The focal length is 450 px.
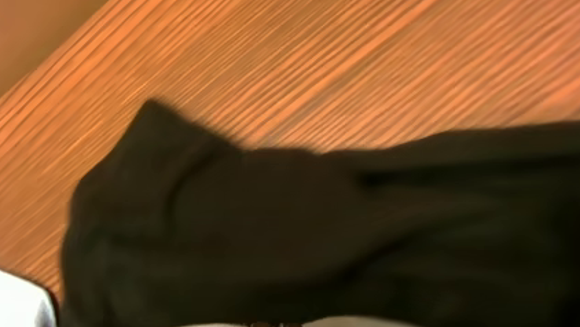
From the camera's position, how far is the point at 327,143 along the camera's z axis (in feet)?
0.795

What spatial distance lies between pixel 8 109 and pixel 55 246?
0.391 ft

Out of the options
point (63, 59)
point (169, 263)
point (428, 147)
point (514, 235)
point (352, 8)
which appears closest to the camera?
point (514, 235)

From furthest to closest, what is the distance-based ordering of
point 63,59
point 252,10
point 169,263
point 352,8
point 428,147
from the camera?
point 63,59
point 252,10
point 352,8
point 169,263
point 428,147

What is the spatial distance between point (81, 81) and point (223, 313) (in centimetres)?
19.5

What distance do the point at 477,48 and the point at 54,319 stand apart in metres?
0.287

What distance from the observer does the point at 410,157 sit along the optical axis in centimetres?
21.6

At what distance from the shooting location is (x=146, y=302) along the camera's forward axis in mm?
235

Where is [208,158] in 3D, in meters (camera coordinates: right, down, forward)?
(-0.047, -0.003, 0.252)

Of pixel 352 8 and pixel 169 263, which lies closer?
pixel 169 263

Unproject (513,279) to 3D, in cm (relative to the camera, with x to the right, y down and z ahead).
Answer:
(9.1, 4.8, 18.2)

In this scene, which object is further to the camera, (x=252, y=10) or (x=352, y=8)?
(x=252, y=10)

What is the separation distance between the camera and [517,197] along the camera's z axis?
193 mm

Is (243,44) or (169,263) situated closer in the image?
(169,263)

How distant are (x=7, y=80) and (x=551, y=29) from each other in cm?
35.9

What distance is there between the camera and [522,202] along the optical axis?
0.191 meters

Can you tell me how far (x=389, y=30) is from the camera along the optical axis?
25.0cm

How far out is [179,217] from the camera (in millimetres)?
244

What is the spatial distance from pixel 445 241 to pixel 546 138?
6.3 centimetres

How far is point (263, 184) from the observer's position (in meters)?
0.236

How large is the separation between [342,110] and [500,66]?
0.081 metres

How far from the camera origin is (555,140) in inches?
7.76

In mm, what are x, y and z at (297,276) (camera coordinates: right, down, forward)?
(3, 54, 211)
